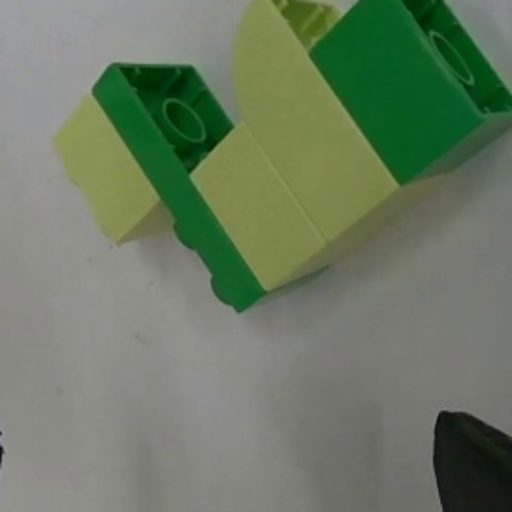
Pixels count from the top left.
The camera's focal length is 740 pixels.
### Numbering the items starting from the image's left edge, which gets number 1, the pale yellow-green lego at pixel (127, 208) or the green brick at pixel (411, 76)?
the pale yellow-green lego

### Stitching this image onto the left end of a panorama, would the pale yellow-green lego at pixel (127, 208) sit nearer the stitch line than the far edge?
no

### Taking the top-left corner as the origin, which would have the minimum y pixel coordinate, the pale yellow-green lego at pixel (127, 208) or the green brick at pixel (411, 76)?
the green brick

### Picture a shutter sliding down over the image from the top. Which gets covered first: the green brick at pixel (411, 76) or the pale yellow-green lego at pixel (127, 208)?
the green brick

